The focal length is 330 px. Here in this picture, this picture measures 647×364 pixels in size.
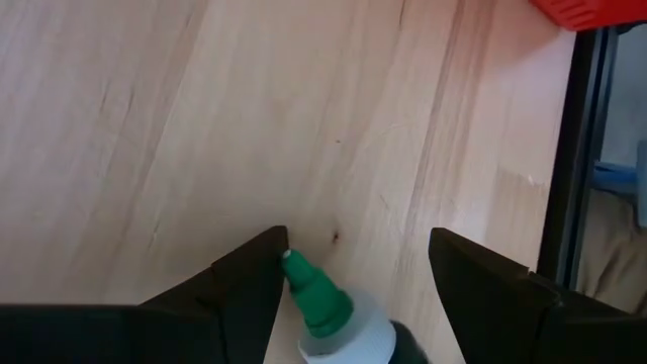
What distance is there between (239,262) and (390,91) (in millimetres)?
95

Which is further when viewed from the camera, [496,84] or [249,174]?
[496,84]

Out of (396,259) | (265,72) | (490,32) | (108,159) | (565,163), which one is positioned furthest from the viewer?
(565,163)

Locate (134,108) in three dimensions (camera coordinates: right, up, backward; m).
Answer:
(-0.056, 0.022, -0.095)

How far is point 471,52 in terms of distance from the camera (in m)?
0.16

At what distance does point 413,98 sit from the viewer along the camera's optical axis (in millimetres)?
142

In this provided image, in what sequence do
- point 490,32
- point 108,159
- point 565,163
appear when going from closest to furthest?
point 108,159 → point 490,32 → point 565,163

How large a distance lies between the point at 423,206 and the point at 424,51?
0.07 m

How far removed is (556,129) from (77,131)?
0.747 ft

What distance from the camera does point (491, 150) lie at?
0.16 meters

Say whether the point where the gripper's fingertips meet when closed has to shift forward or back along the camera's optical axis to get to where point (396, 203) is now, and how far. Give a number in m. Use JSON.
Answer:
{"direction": "forward", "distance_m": 0.027}

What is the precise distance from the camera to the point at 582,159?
0.634 ft

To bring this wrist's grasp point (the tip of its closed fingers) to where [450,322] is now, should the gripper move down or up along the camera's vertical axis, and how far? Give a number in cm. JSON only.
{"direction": "down", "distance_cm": 1.9}

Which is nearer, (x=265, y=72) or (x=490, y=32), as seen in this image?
(x=265, y=72)

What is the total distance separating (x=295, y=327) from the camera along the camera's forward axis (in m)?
0.12

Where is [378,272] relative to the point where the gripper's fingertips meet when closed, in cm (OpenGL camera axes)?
(1.1, -1.6, -2.3)

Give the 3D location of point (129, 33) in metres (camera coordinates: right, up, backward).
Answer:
(-0.058, 0.044, -0.095)

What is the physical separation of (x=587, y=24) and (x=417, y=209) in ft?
0.47

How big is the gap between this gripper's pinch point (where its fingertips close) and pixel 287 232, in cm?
2.4

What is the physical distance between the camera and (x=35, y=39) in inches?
3.36

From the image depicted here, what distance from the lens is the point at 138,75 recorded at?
96 millimetres

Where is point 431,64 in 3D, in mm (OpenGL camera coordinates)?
(47, 54, -147)

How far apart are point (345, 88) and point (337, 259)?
0.07m

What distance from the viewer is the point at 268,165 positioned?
4.44 inches

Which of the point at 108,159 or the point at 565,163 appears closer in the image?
the point at 108,159

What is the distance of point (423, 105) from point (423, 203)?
0.142 ft

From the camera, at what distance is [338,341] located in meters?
0.10
